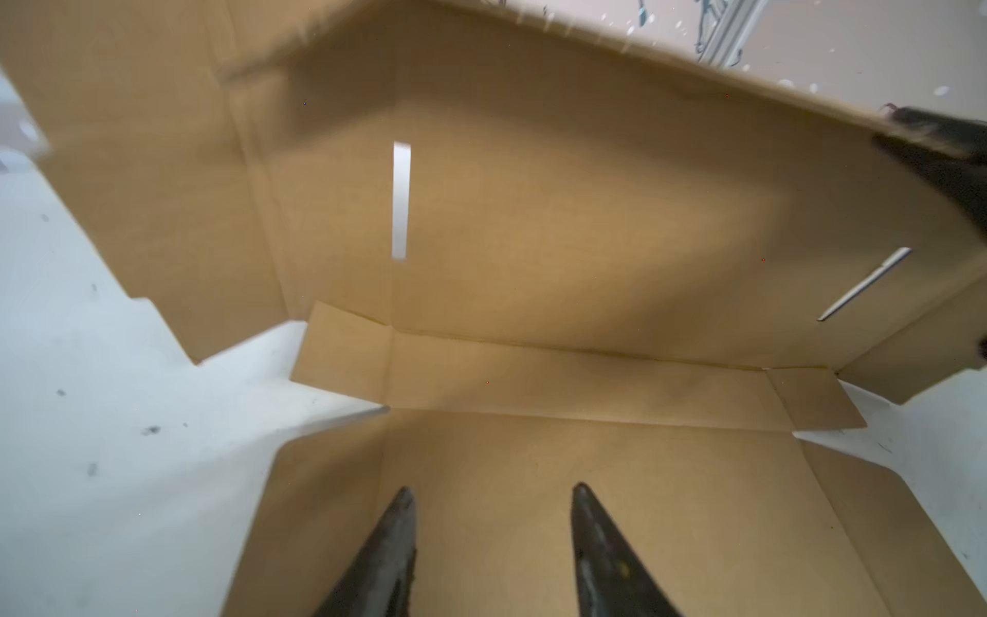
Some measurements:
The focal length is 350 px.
* **L/R of the cardboard located at 858,495 w.r.t. gripper:** right
* **end effector approach distance the cardboard located at 858,495:** 8 centimetres
